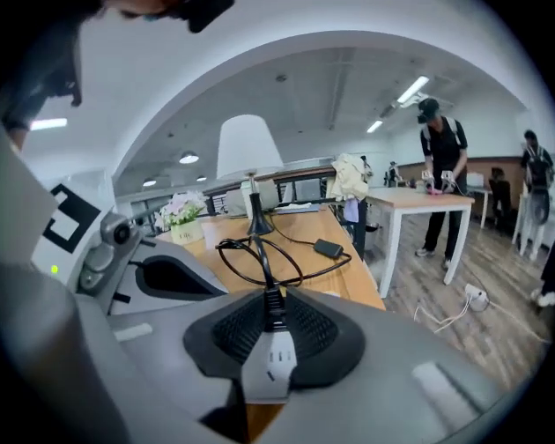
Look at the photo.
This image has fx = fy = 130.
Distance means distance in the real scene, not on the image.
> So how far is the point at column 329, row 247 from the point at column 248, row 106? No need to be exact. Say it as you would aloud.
thirteen feet
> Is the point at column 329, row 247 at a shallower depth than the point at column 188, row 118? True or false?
true
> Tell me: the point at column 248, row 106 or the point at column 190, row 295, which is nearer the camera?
the point at column 190, row 295
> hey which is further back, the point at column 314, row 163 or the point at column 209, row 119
the point at column 314, row 163
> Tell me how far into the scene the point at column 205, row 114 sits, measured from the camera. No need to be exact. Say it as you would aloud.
nine feet
